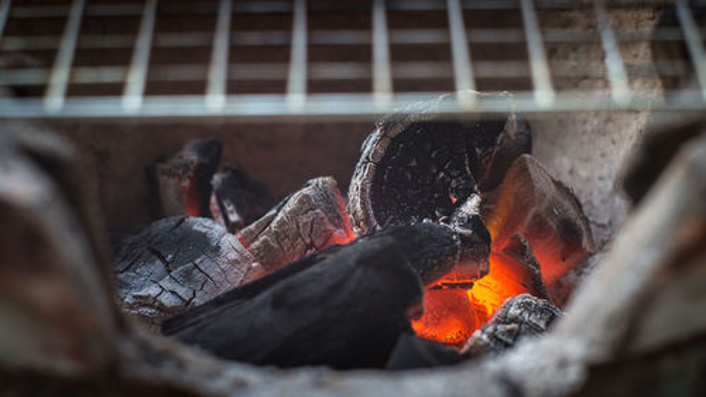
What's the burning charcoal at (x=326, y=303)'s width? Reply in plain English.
The burning charcoal at (x=326, y=303) has a width of 4.2 cm.

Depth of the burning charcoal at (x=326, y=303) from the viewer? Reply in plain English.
The camera sees the burning charcoal at (x=326, y=303) at a depth of 21.3 cm.

